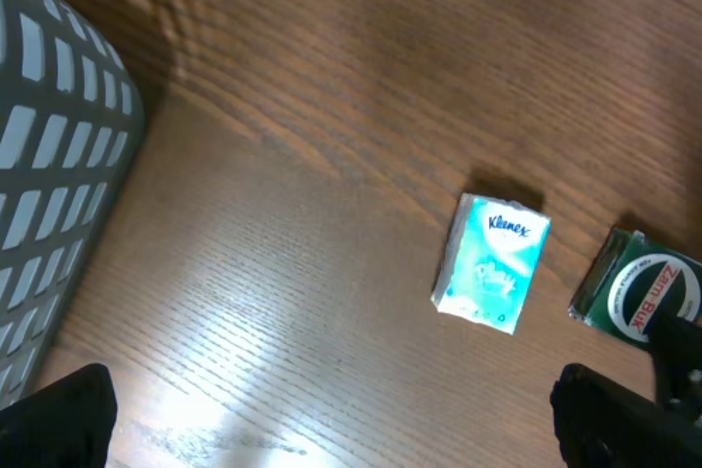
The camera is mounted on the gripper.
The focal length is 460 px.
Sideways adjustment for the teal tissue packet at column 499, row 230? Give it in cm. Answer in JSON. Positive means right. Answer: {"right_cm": 10.2}
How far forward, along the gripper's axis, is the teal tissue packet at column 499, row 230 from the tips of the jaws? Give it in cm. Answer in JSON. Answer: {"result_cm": 17.5}
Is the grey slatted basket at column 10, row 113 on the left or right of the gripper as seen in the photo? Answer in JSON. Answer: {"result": "left"}
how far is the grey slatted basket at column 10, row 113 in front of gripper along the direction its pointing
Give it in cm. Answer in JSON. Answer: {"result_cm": 8.4}
